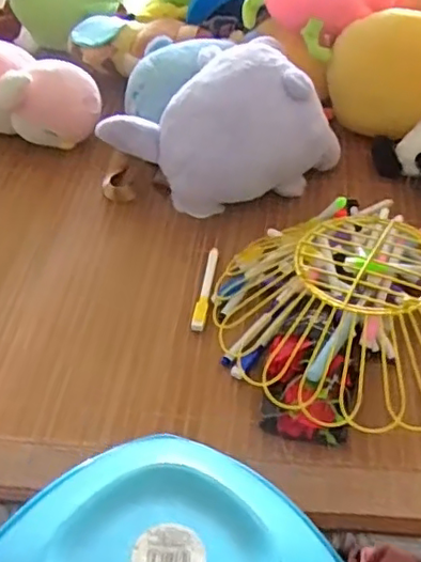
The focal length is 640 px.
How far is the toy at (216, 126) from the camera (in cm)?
75.8
